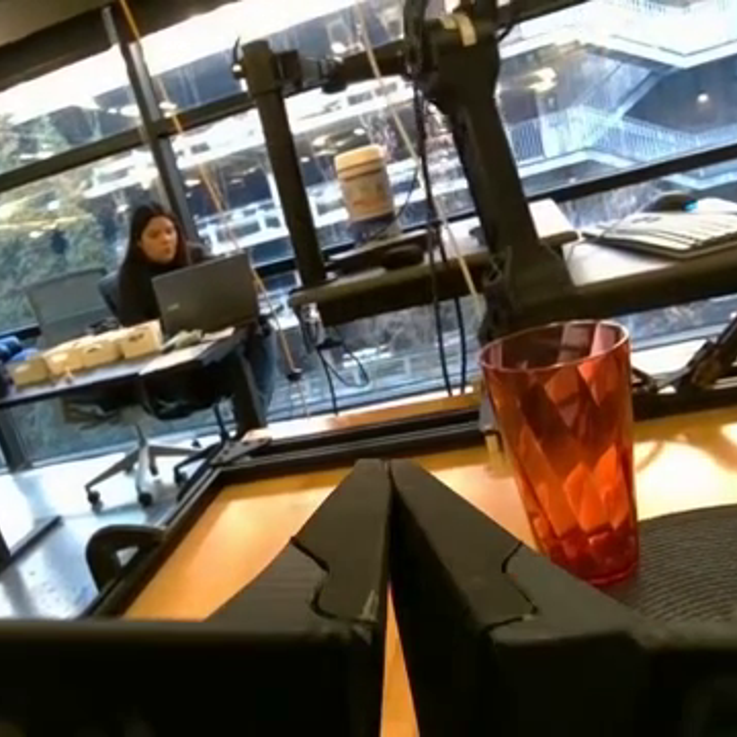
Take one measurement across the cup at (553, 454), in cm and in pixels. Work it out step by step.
Real span ≈ 7.4 cm
Edges: (510, 456), (631, 451)
Span in the image = √((631 - 510)² + (456 - 451)²) = 121 px
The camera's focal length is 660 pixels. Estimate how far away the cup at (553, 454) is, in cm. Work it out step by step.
Distance = focal length · real span / span in the image = 660 · 7.4 / 121 = 40.4 cm
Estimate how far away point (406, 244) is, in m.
1.122
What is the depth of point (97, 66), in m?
3.257
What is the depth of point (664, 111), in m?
2.942
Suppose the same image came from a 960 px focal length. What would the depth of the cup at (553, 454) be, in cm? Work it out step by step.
Distance = focal length · real span / span in the image = 960 · 7.4 / 121 = 58.7 cm
